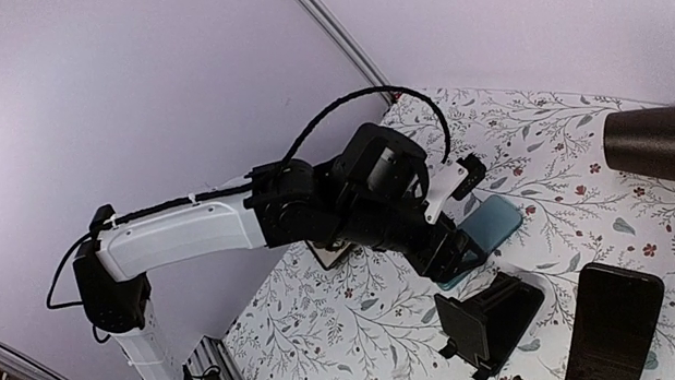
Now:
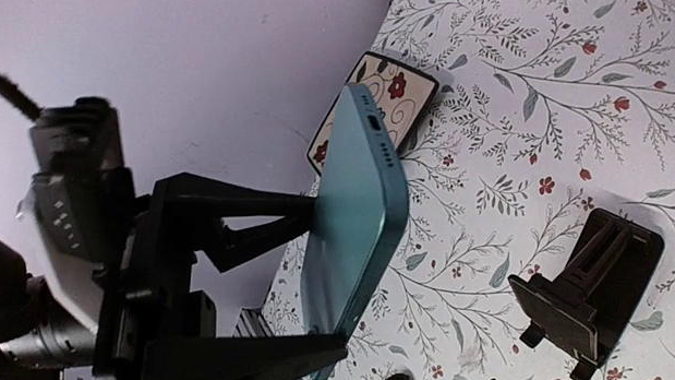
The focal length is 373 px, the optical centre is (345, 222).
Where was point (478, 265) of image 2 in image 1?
[414, 308]
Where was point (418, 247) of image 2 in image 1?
[372, 294]
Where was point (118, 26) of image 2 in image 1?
[178, 70]
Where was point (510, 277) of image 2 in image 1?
[435, 297]
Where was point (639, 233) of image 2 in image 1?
[527, 287]
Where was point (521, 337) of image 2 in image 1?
[440, 353]
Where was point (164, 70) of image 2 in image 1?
[202, 118]
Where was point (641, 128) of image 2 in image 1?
[540, 225]
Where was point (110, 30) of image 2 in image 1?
[171, 70]
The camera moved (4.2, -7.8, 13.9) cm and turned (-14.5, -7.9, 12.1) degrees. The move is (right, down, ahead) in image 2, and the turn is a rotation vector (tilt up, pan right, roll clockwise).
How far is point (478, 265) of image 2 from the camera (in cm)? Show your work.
Same point in image 1: (414, 308)
Lens distortion: small
With the camera's turn undone = (414, 308) rotated by (14.5, 7.9, -12.1) degrees = (474, 192)
Parallax in y = 192 − 265 = -73 px
Pixels from centre = 192 − 222 = -30 px
Depth = (focal length × move down − pixels from centre × move ahead) / parallax = (373 × (-7.8) − (-30) × 13.9) / (-73) = (-2909.4 − (-417)) / (-73) = -2492.4 / (-73) = 34.1 cm
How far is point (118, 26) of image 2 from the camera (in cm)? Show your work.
Same point in image 1: (178, 70)
Lens distortion: too large to triangulate
Estimated depth ≈ 44.8 cm
